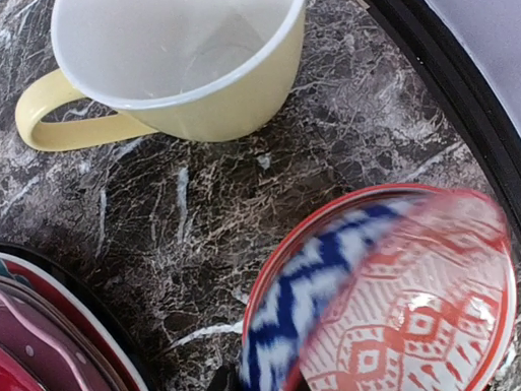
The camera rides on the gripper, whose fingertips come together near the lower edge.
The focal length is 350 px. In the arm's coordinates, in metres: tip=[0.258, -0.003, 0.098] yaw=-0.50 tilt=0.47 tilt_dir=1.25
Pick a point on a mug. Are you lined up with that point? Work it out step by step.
Mug: pixel (187, 45)
Going straight down, the gripper lands at: (274, 302)
Error right in the image ≈ -0.044 m
Error up in the image ≈ 0.138 m
Image right, in the arm's axes = (cos(yaw), sin(yaw)) = (cos(-0.50), sin(-0.50)) = (0.878, -0.479)
Image up, in the arm's axes = (-sin(yaw), cos(yaw)) = (0.479, 0.878)
Move = error right × image right + error up × image up = -0.044 × (0.878, -0.479) + 0.138 × (0.479, 0.878) = (0.027, 0.142) m
Goal = tip + move = (0.258, -0.003) + (0.027, 0.142) = (0.285, 0.139) m
Distance to move = √(0.027² + 0.142²) = 0.145 m
Lined up (within 0.02 m)? 0.145 ≥ 0.02, so no
